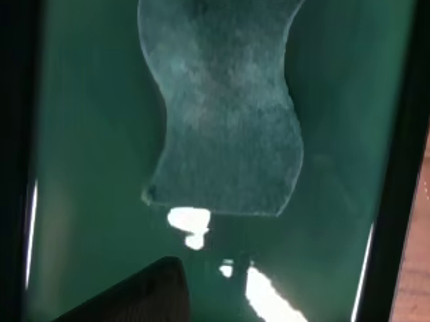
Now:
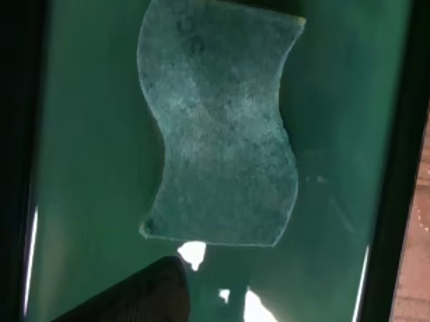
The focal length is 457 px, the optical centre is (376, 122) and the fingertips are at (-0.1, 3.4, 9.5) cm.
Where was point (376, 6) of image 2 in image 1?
out of view
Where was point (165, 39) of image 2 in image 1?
[167, 0]
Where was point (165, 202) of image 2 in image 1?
[168, 168]
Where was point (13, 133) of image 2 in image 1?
[10, 96]
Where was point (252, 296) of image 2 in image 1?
[255, 265]
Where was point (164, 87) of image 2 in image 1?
[166, 50]
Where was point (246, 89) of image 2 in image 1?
[250, 53]
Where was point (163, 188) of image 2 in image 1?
[165, 154]
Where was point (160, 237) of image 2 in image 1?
[163, 204]
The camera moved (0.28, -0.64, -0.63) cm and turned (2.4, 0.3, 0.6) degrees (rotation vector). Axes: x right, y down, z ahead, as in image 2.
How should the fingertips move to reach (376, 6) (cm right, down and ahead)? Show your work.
In image 1: out of view, so can't triangulate
Depth ≈ 24.8 cm
Right of the camera = (x - centre x) × depth / focal length = (376 - 376) × 24.8 / 457 = 0.0 cm
Down from the camera = (y - centre y) × depth / focal length = (6 - 122) × 24.8 / 457 = -6.3 cm
From the fingertips = (right, down, depth) - fingertips = (0.0, -6.3, 24.8) - (-0.1, 3.4, 9.5) = (0.1, -9.7, 15.3) cm
Would the fingertips close on that exact spot? no
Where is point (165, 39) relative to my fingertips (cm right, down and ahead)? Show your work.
In image 1: (167, 0)
Lens distortion: small
Corrected for the turn = (167, 0) rotated by (-2.4, -0.3, -0.6) degrees = (165, 22)
Shift in y = 22 - 39 = -17 px
Pixels from centre = 22 - 122 = -100 px
Depth = (focal length × move down - pixels from centre × move ahead) / shift = (457 × (-0.64) - (-100) × (-0.63)) / (-17) = (-292.48 - 63) / (-17) = -355.48 / (-17) = 20.9 cm
Right of the camera = (x - centre x) × depth / focal length = (165 - 376) × 20.9 / 457 = -9.6 cm
Down from the camera = (y - centre y) × depth / focal length = (39 - 122) × 20.9 / 457 = -3.8 cm
From the fingertips = (right, down, depth) - fingertips = (-9.6, -3.8, 20.9) - (-0.1, 3.4, 9.5) = (-9.5, -7.2, 11.4) cm
Would the fingertips close on that exact spot? no
